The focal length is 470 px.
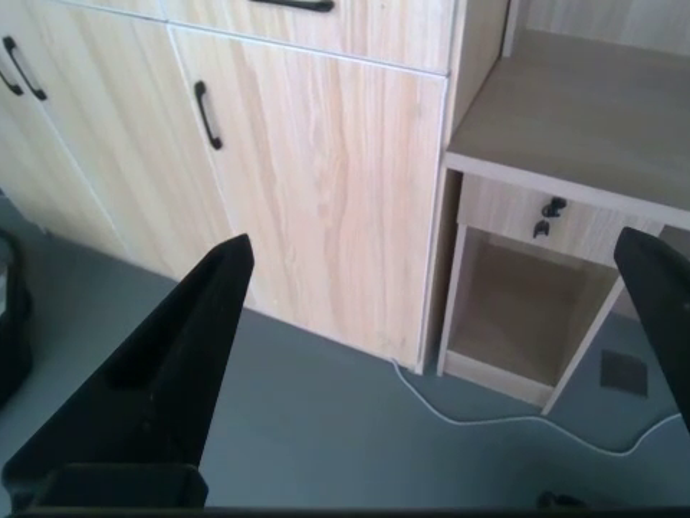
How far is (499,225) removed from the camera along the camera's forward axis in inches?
25.50

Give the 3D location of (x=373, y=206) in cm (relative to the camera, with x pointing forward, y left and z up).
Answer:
(71.2, -4.3, 7.8)

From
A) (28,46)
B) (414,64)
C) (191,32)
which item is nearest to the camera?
(414,64)

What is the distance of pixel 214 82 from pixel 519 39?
50.2cm

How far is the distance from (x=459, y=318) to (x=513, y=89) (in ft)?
1.52

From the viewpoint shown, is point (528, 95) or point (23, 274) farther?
point (23, 274)

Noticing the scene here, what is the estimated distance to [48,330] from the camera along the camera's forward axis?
1128mm

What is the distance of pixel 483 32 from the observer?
0.59m

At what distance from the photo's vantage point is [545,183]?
563 millimetres

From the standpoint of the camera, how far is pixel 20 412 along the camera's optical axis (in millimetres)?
1011

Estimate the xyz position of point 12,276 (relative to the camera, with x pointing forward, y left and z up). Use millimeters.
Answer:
(1016, 674, -38)

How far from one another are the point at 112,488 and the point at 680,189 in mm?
648

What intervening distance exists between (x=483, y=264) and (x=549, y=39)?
1.609 feet

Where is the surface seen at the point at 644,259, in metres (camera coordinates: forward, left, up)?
(0.112, -0.075, 0.000)

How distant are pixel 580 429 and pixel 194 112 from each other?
0.93m

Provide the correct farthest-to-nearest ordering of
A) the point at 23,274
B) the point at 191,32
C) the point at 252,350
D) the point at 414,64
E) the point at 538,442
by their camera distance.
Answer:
the point at 23,274, the point at 252,350, the point at 538,442, the point at 191,32, the point at 414,64

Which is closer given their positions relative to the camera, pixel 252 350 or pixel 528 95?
pixel 528 95

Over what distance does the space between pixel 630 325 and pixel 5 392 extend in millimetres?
1364

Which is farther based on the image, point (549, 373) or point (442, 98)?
point (549, 373)

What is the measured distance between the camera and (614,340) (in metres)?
1.03

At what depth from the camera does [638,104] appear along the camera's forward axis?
0.65 metres

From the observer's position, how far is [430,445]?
923 mm

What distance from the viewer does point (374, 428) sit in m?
0.95
